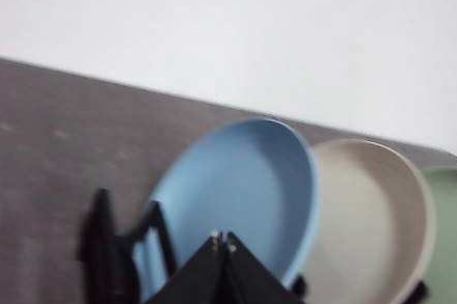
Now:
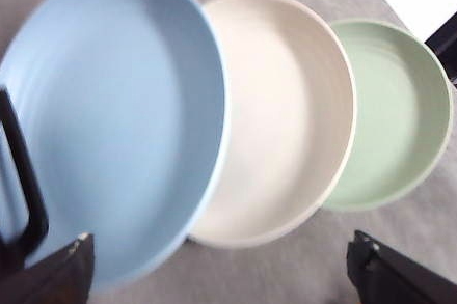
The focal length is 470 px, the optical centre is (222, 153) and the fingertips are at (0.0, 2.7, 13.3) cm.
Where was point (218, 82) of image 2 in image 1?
[308, 185]
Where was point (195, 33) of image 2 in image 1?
[296, 158]
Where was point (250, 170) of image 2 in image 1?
[342, 279]
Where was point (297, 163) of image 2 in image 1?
[383, 275]
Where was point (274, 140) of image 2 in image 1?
[363, 255]
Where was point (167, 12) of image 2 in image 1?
[276, 147]
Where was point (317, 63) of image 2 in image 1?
[398, 190]
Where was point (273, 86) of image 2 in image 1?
[364, 211]
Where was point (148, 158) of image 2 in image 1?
[256, 246]
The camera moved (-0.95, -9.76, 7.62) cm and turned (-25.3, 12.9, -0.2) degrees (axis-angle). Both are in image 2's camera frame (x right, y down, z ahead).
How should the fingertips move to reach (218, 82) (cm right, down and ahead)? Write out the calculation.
Same point in image 1: (308, 185)
Lens distortion: small
Without the rotation = (308, 185) rotated by (25.3, -12.9, 0.2) degrees = (202, -31)
Disparity in y = -31 - 82 = -113 px
Pixels from centre = -31 - 153 = -184 px
Depth = (focal length * move down - pixels from centre * move ahead) / disparity = (470 * (-9.76) - (-184) * 7.62) / (-113) = (-4587.2 - (-1402.08)) / (-113) = -3185.12 / (-113) = 28.2 cm
Right of the camera = (x - centre x) * depth / focal length = (218 - 222) * 28.2 / 470 = -0.2 cm
Down from the camera = (y - centre y) * depth / focal length = (82 - 153) * 28.2 / 470 = -4.3 cm
Offset = (right, down, depth) - fingertips = (-0.2, -4.3, 28.2) - (0.0, 2.7, 13.3) = (-0.2, -7.0, 14.9) cm
Is that point where the fingertips would close? no
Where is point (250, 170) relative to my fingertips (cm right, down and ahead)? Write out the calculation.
Same point in image 1: (342, 279)
Lens distortion: small
Without the rotation = (342, 279) rotated by (25.3, -12.9, 0.2) degrees = (231, 66)
Disparity in y = 66 - 170 = -104 px
Pixels from centre = 66 - 153 = -87 px
Depth = (focal length * move down - pixels from centre * move ahead) / disparity = (470 * (-9.76) - (-87) * 7.62) / (-104) = (-4587.2 - (-662.94)) / (-104) = -3924.26 / (-104) = 37.7 cm
Right of the camera = (x - centre x) * depth / focal length = (250 - 222) * 37.7 / 470 = 2.2 cm
Down from the camera = (y - centre y) * depth / focal length = (170 - 153) * 37.7 / 470 = 1.4 cm
Offset = (right, down, depth) - fingertips = (2.2, 1.4, 37.7) - (0.0, 2.7, 13.3) = (2.2, -1.3, 24.4) cm
Is that point where the fingertips would close? no
